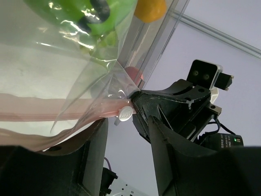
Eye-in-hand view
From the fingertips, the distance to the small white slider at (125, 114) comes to 0.6 cm.
